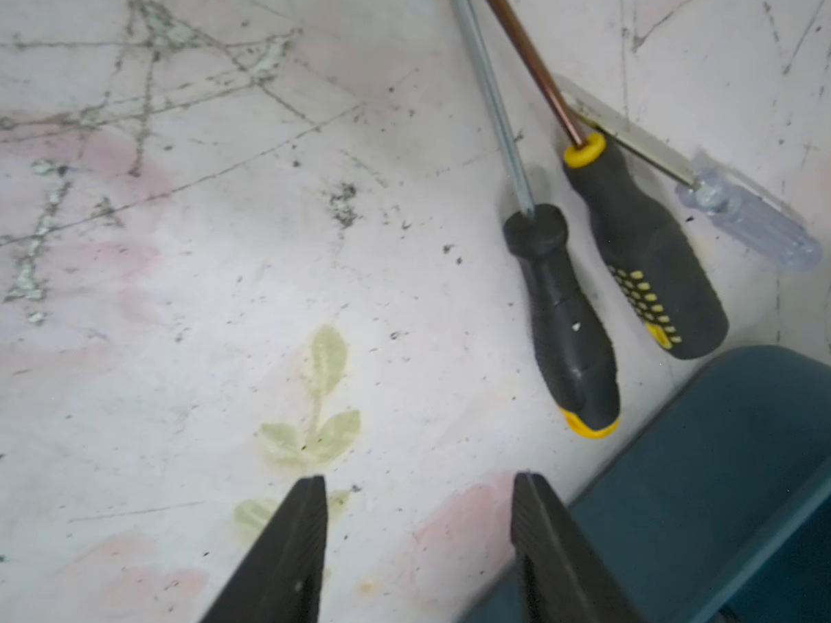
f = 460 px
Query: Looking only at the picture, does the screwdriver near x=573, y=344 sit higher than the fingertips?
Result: Yes.
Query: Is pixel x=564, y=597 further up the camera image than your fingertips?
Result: No.
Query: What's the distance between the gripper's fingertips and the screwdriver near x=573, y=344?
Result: The distance from the fingertips to the screwdriver near x=573, y=344 is 8.3 cm.
